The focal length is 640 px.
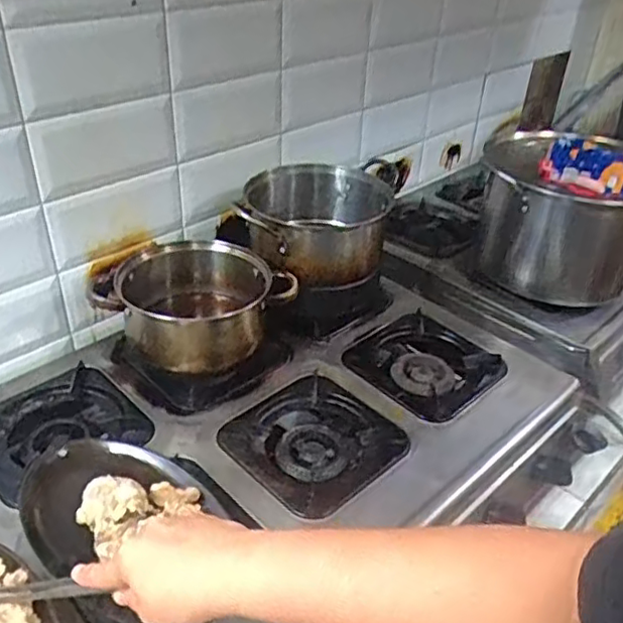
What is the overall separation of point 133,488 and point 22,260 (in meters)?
0.362

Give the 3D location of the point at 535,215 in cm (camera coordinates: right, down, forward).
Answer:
(33.8, -14.5, 96.8)

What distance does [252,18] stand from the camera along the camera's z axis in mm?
1022

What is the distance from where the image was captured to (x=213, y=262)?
0.885m

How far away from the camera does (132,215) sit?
3.058 feet

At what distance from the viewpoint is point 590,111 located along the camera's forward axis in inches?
46.69

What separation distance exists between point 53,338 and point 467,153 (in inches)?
40.71

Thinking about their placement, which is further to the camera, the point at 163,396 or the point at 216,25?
the point at 216,25

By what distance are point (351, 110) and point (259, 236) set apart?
1.434ft

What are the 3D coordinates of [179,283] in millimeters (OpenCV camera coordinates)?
(-186, -39, 905)

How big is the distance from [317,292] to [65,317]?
1.170 ft

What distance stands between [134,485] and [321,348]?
1.207ft

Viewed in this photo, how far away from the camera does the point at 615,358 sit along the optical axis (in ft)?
3.120

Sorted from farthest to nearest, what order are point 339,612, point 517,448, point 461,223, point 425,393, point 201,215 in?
point 461,223, point 201,215, point 425,393, point 517,448, point 339,612

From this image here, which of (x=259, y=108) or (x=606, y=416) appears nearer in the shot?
(x=606, y=416)

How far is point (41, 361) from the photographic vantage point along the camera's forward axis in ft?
2.986

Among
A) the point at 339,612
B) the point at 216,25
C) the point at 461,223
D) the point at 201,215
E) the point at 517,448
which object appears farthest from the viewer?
the point at 461,223

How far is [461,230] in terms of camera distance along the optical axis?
1210 mm

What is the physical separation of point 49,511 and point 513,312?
28.04 inches

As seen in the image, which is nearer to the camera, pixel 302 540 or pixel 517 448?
pixel 302 540

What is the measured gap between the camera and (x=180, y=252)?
88.2 centimetres

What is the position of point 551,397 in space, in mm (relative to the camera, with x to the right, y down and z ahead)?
(315, 113, 841)

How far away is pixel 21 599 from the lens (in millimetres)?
525
